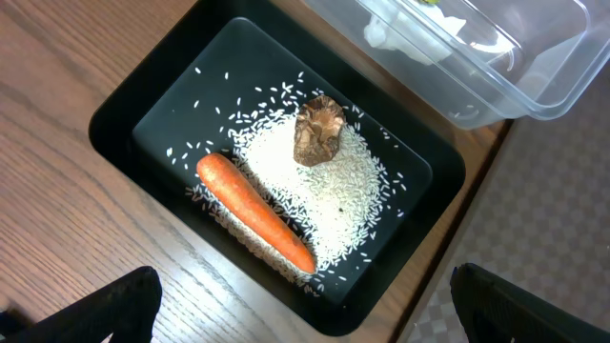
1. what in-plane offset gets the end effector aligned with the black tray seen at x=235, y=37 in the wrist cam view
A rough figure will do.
7 cm left; 6 cm up
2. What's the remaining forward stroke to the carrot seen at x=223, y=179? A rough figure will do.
approx. 15 cm
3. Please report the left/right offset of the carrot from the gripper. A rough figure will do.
7 cm left
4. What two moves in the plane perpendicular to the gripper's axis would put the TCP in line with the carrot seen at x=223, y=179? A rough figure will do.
7 cm left; 4 cm down
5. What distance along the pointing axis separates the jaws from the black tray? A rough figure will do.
approx. 25 cm
